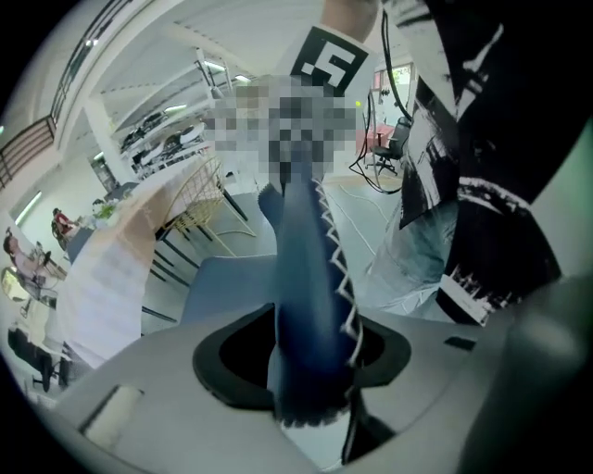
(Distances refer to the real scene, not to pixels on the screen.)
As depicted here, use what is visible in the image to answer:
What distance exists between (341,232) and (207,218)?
3.298 feet

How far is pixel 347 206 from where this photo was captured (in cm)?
136.6

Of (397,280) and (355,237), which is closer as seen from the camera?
(397,280)

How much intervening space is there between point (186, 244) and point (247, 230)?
0.703 m

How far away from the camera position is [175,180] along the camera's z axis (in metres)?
0.554

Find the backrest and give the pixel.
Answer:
(309, 305)

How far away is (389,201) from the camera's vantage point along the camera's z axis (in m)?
1.368

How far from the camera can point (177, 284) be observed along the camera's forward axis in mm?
1007

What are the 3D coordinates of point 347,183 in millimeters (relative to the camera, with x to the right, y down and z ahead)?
(657, -680, 1679)

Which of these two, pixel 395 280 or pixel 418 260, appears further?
pixel 395 280

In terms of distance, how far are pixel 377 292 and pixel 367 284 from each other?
0.058 meters

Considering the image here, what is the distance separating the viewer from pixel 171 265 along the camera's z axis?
3.588 ft

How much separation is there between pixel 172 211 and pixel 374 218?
1.524 m

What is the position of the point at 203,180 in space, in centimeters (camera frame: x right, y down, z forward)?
(-62.5, -37.4, 80.2)

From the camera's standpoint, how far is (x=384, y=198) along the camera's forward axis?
4.609ft

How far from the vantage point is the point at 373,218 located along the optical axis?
4.013 feet

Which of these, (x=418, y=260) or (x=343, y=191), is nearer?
(x=418, y=260)

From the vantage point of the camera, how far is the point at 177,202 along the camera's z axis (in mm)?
604
